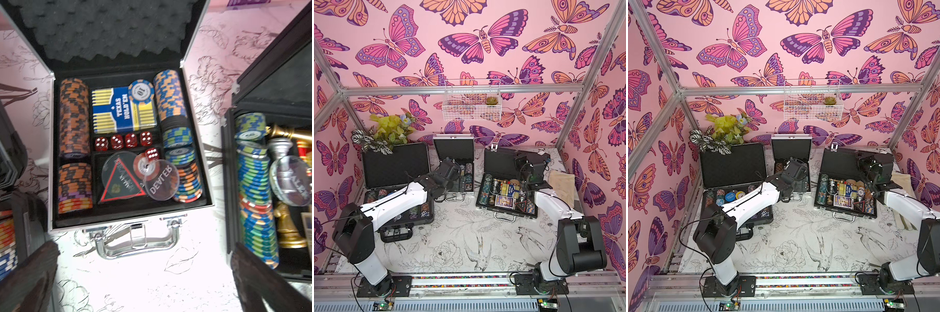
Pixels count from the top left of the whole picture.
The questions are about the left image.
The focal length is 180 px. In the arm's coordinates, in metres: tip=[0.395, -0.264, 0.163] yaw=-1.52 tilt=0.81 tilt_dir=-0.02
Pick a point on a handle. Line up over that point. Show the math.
Handle: pixel (135, 243)
Where the gripper would land: (136, 231)
Offset right in the image ≈ -0.002 m
Offset up in the image ≈ -0.013 m
Image right, in the arm's axes = (cos(yaw), sin(yaw)) = (cos(-1.52), sin(-1.52)) = (0.051, -0.999)
Image up, in the arm's axes = (-sin(yaw), cos(yaw)) = (0.999, 0.051)
Move = offset right · image right + offset up · image up = -0.002 · (0.051, -0.999) + (-0.013) · (0.999, 0.051) = (-0.013, 0.001) m
New position = tip + move = (0.395, -0.264) + (-0.013, 0.001) = (0.382, -0.263) m
Distance to move = √((-0.013)² + 0.001²) = 0.013 m
Lined up before the move (within 0.02 m)? 0.013 < 0.02, so yes
